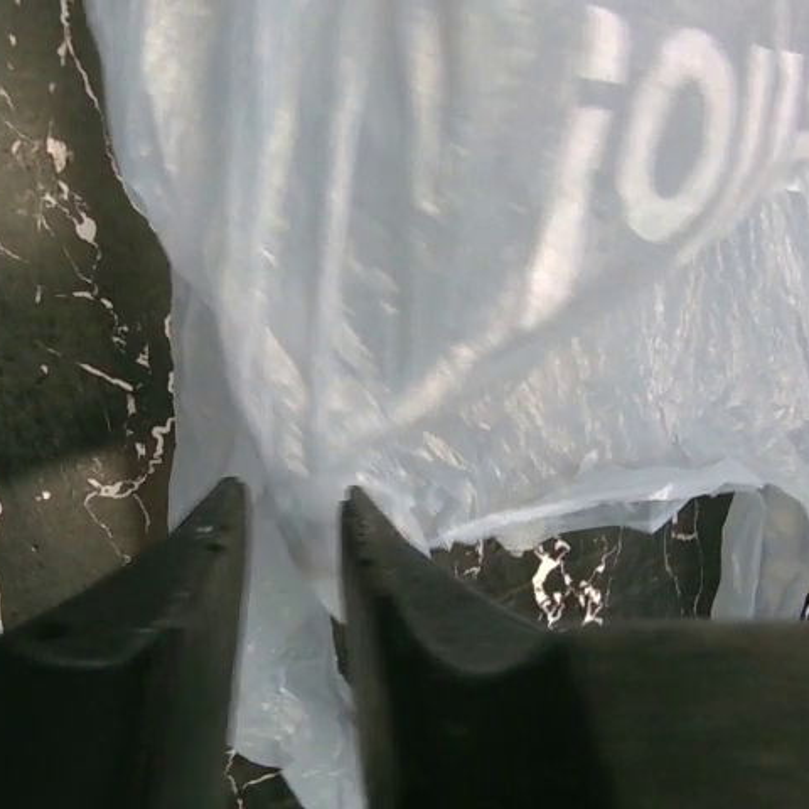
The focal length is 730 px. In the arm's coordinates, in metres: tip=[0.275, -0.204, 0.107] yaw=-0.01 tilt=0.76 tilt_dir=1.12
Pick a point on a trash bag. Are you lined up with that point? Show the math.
Trash bag: pixel (590, 243)
Spot straight below the gripper: (185, 412)
Offset right in the image ≈ 0.136 m
Offset up in the image ≈ 0.054 m
Image right, in the arm's axes = (cos(yaw), sin(yaw)) = (cos(-0.01), sin(-0.01)) = (1.000, -0.010)
Image up, in the arm's axes = (-sin(yaw), cos(yaw)) = (0.010, 1.000)
Move = offset right · image right + offset up · image up = 0.136 · (1.000, -0.010) + 0.054 · (0.010, 1.000) = (0.137, 0.053) m
Target = tip + move = (0.275, -0.204) + (0.137, 0.053) = (0.412, -0.151) m
Distance to move = √(0.137² + 0.053²) = 0.147 m
Lined up (within 0.02 m)? 0.147 ≥ 0.02, so no
